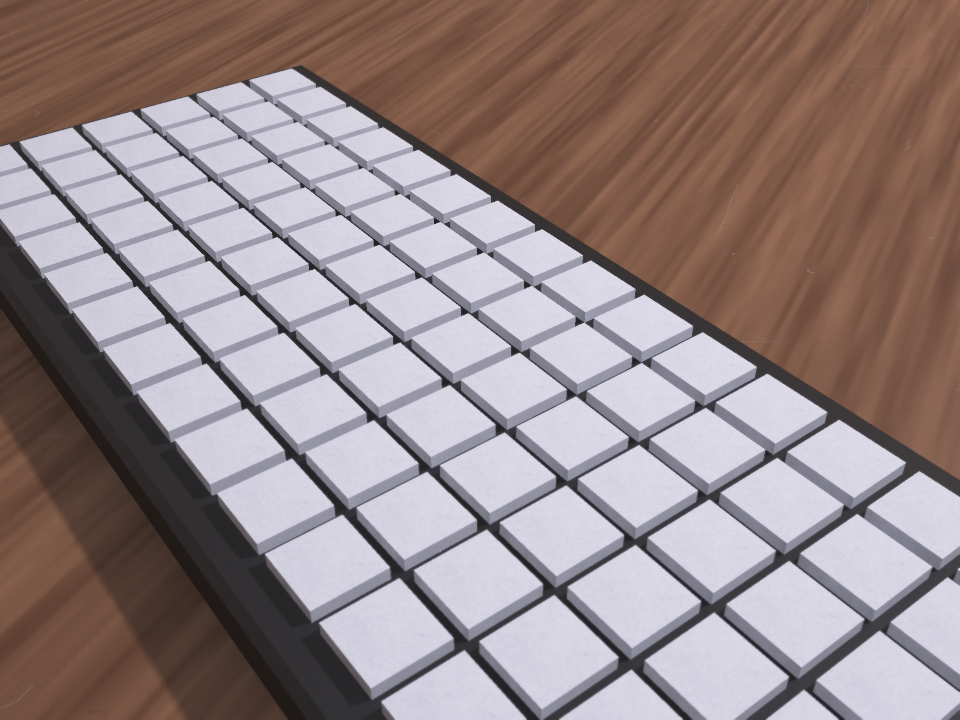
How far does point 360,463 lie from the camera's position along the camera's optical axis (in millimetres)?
209

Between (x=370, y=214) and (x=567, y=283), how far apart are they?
6.0cm

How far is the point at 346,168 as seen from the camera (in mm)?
306

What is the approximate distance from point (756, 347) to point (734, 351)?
2.7 centimetres

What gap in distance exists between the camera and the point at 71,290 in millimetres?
256

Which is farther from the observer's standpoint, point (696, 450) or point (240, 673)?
point (696, 450)

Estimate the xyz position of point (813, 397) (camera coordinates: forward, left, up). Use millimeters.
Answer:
(229, -71, -8)

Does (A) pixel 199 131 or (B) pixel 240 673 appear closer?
(B) pixel 240 673

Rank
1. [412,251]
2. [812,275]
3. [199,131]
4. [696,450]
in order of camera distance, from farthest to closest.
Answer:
[199,131]
[812,275]
[412,251]
[696,450]

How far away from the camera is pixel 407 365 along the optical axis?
233 mm

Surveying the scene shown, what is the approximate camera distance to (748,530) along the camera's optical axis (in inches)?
7.66

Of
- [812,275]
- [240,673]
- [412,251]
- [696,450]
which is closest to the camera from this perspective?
[240,673]

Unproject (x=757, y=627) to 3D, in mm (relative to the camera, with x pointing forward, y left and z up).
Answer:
(177, -46, -44)

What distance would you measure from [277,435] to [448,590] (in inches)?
2.22

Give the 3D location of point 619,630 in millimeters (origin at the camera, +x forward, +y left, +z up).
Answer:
(177, -23, -45)

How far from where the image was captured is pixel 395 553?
191 millimetres

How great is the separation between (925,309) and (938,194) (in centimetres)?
6.6

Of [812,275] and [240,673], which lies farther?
[812,275]

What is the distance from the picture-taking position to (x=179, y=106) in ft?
1.113

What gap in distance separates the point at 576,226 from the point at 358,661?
0.568 feet

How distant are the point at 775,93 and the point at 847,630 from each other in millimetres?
259

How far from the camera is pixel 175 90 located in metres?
0.390

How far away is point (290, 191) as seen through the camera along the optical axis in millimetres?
298
